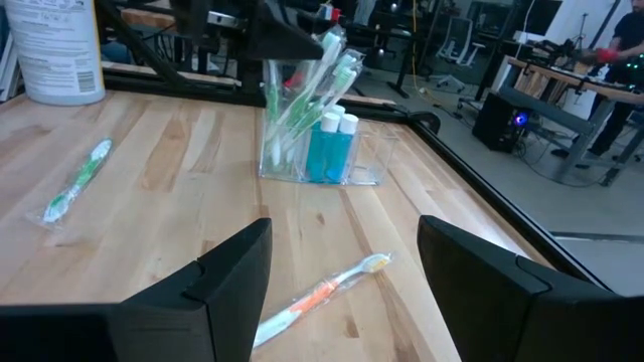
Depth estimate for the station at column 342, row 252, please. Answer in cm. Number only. 34.4
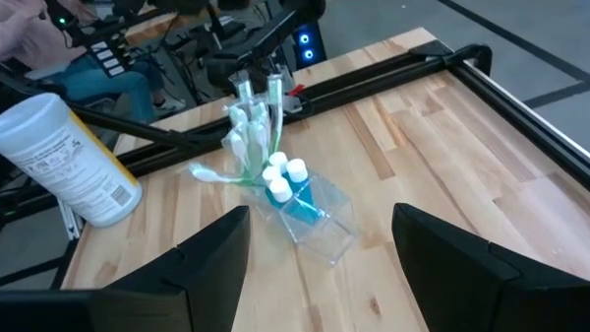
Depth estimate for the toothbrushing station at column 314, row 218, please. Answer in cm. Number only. 42.6
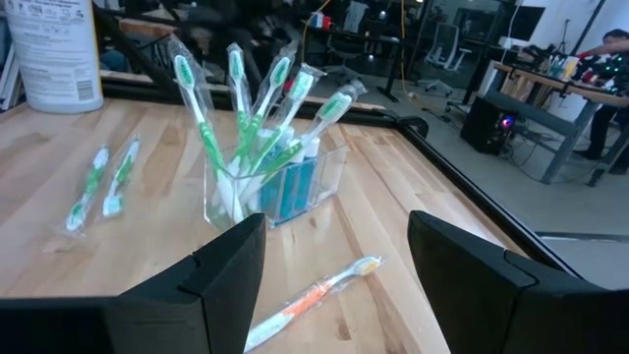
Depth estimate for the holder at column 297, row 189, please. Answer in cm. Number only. 35.9
